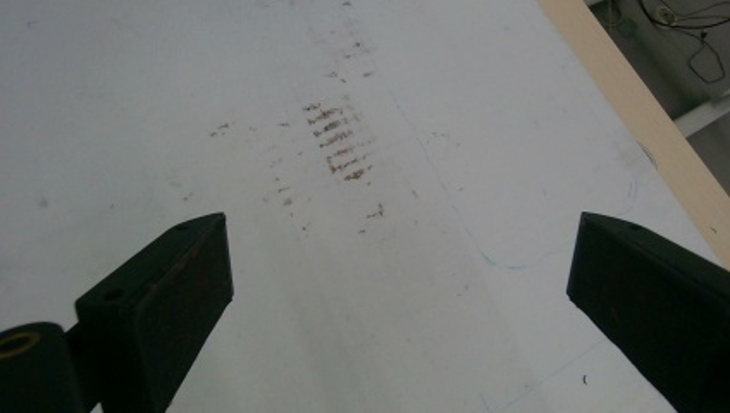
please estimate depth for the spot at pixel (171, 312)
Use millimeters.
64

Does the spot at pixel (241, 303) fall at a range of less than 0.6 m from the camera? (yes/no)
yes

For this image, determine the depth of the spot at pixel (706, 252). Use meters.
0.324

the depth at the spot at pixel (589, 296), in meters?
0.091

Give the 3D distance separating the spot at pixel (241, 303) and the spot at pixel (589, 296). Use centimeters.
20.5

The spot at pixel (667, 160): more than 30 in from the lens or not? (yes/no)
no

